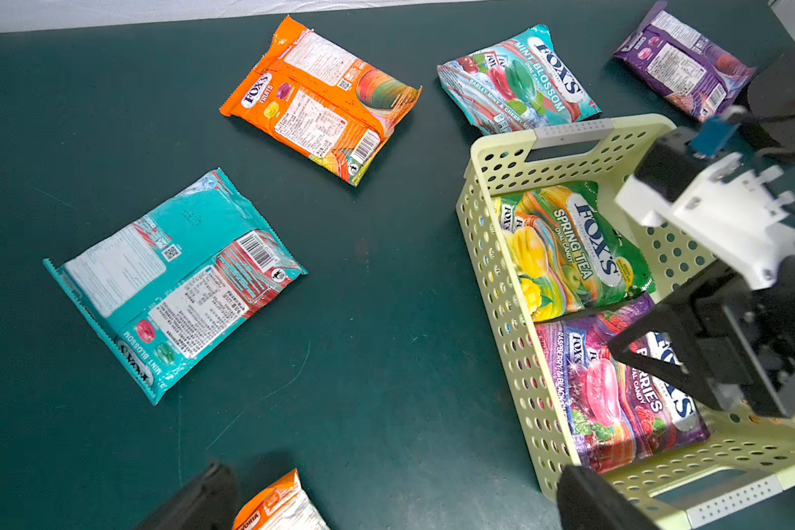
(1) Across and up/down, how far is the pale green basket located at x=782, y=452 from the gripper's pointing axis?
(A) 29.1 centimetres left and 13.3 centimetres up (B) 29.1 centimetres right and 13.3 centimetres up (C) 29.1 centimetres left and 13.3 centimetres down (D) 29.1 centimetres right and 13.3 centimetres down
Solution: D
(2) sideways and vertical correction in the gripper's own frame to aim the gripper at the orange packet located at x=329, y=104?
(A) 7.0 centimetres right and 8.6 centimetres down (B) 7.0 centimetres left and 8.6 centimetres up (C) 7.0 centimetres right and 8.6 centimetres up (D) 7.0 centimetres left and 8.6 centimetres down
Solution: B
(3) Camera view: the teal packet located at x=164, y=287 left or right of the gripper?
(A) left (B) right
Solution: A
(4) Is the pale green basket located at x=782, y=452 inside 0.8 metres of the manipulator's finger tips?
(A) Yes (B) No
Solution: A
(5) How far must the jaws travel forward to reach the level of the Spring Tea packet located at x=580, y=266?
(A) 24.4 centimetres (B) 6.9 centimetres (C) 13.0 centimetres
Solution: A
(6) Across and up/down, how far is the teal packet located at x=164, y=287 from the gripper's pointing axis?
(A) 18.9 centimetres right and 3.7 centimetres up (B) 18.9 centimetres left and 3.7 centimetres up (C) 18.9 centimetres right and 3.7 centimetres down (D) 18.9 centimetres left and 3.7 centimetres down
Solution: D
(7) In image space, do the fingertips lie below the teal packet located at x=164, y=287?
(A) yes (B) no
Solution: A
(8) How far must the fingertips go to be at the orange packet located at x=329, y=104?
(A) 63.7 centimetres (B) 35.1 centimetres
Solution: B
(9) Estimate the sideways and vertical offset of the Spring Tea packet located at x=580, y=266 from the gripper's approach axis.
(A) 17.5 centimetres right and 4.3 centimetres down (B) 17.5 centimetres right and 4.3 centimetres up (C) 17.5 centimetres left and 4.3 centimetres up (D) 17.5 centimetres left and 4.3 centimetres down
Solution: A
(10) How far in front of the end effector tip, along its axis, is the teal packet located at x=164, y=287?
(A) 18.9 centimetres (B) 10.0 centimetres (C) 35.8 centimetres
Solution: A
